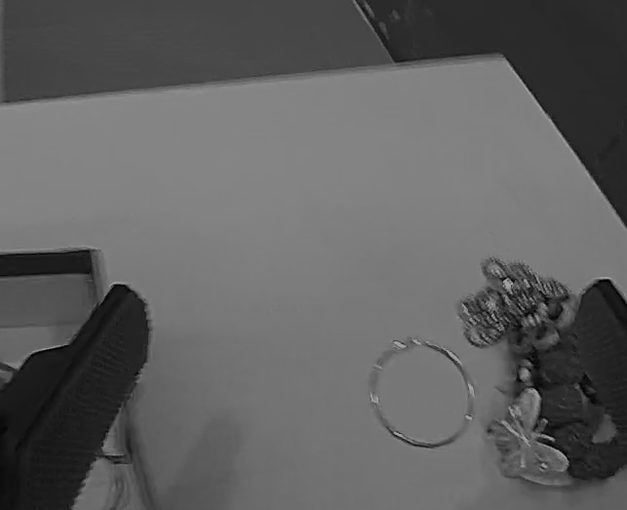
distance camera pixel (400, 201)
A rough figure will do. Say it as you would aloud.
Twelve inches.
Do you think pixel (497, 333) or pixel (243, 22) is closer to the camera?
Pixel (497, 333).
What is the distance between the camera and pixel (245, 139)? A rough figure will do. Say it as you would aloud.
Twelve inches.
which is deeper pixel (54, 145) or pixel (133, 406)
Pixel (54, 145).
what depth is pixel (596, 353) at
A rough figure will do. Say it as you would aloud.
Four inches.
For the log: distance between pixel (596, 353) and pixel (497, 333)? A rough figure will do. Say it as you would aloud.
Eight inches.
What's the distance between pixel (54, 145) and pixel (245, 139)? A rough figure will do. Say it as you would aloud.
Four inches.
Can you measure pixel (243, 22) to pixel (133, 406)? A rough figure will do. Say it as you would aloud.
Thirty-six inches.
